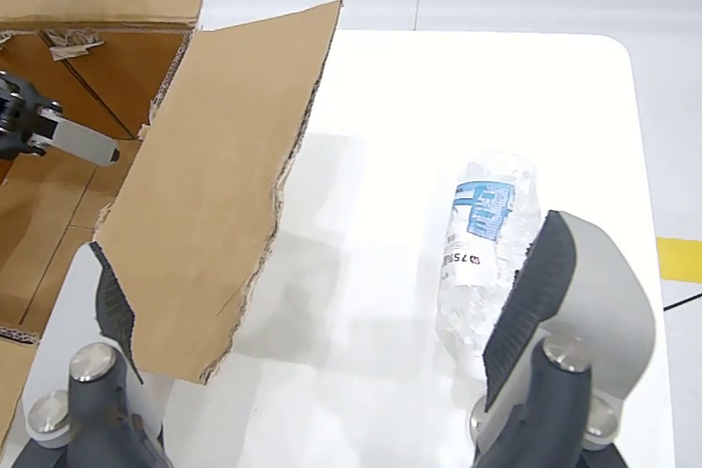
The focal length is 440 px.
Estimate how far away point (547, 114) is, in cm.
43.4
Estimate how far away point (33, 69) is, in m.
0.403
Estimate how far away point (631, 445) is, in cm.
30.6
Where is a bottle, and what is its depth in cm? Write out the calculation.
Location: (493, 223)
Opposite edges: (461, 371), (509, 154)
Size in pixels = √((509 − 461)² + (371 − 154)²) = 222 px
Real size ≈ 17.8 cm
Distance = focal length × real size ÷ size in pixels = 440 × 17.8 ÷ 222 = 35.3 cm
